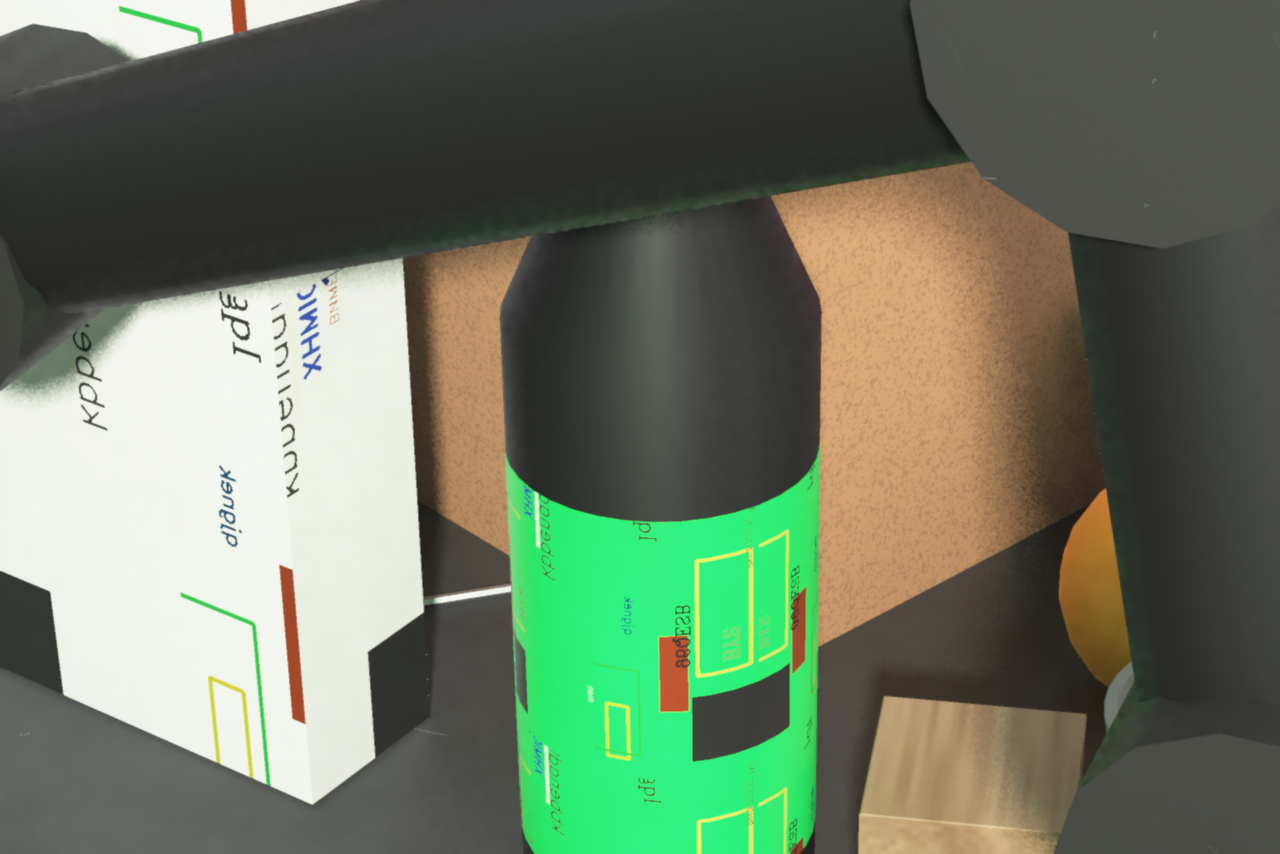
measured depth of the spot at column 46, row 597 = 91.1 centimetres
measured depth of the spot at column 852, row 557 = 93.9 centimetres
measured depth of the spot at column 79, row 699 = 92.2 centimetres
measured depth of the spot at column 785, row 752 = 76.5 centimetres
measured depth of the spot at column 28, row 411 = 87.8 centimetres
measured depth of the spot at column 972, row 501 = 97.0 centimetres
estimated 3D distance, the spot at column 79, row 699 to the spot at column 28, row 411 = 9.6 centimetres
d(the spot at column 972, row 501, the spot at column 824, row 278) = 12.0 centimetres
